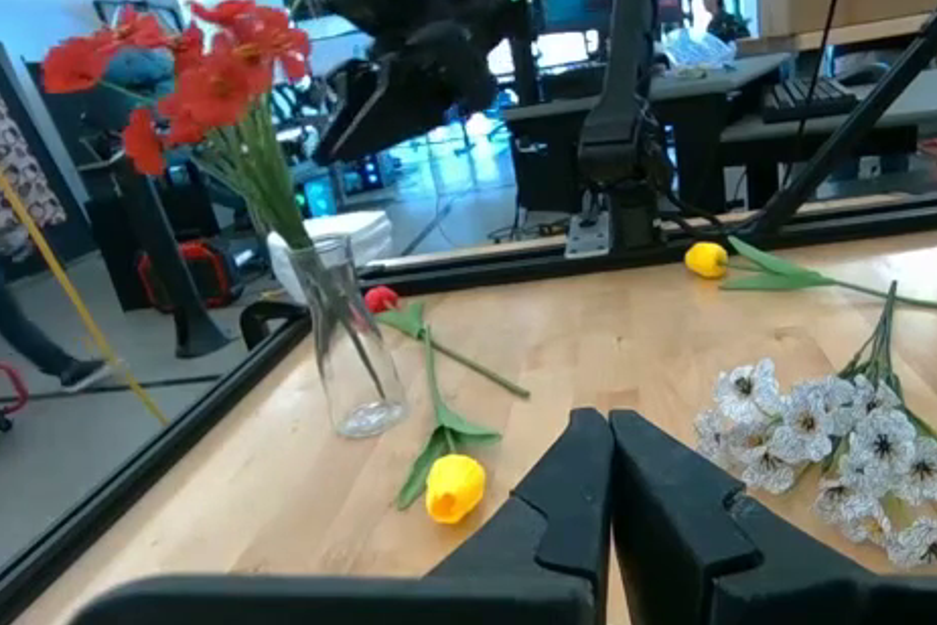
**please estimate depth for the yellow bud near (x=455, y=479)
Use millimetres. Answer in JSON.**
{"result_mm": 365}

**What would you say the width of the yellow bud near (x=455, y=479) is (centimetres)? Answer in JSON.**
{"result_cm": 3.2}

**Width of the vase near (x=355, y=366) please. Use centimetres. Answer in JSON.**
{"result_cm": 4.7}

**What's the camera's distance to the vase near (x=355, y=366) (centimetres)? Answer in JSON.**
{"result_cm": 49.1}

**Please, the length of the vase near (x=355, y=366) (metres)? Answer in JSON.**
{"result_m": 0.147}

